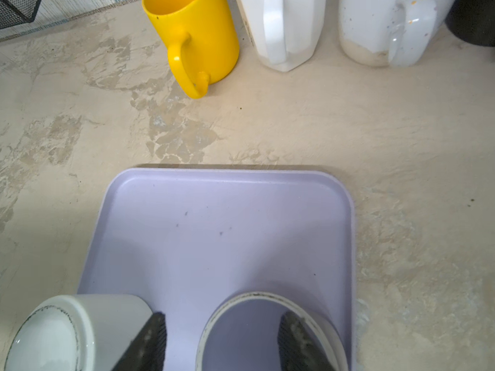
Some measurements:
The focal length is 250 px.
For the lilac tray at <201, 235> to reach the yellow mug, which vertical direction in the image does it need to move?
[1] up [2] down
1
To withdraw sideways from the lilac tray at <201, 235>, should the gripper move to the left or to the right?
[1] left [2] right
2
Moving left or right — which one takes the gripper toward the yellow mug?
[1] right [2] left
2
